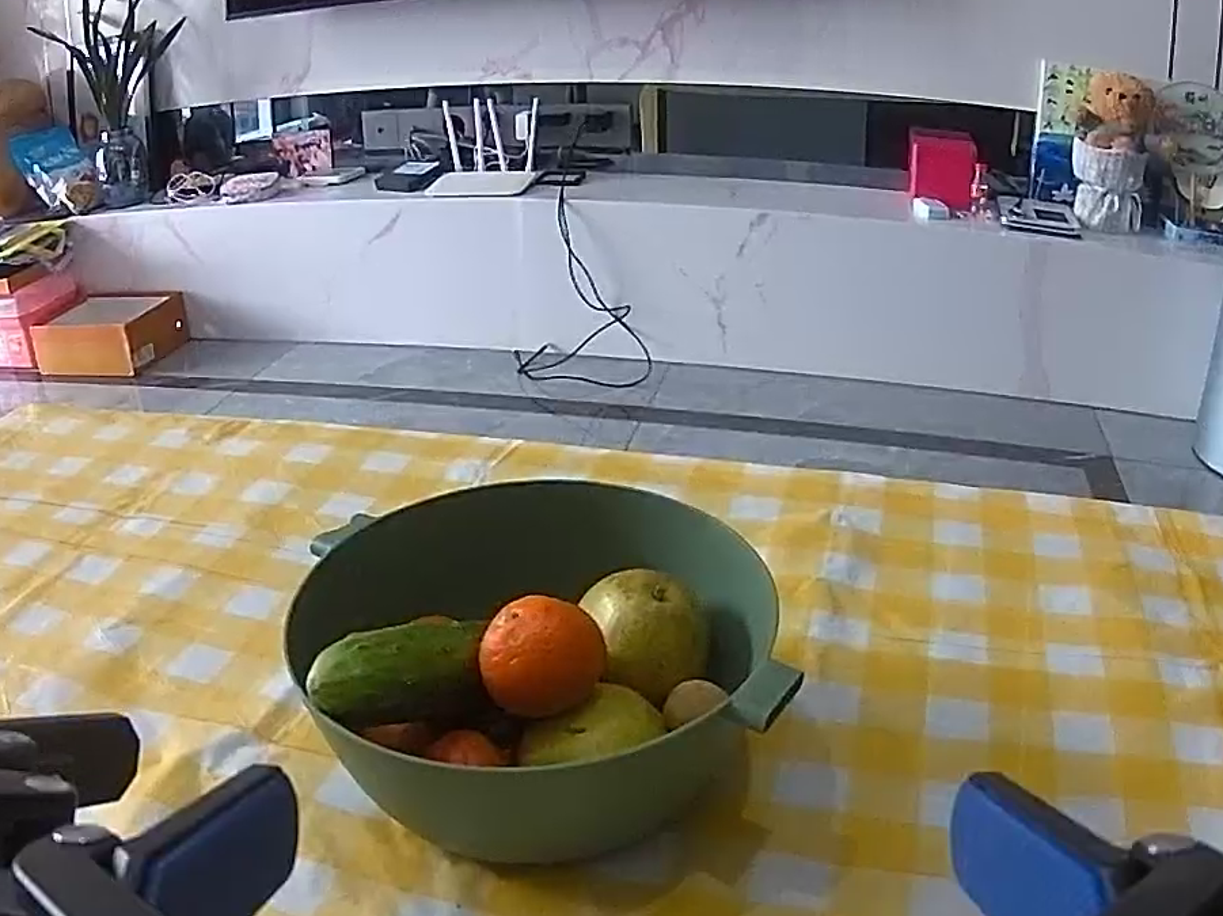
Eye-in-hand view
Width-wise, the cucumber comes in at 0.034 m.
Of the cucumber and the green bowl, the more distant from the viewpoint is the green bowl.
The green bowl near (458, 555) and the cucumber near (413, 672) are 0.122 m apart.
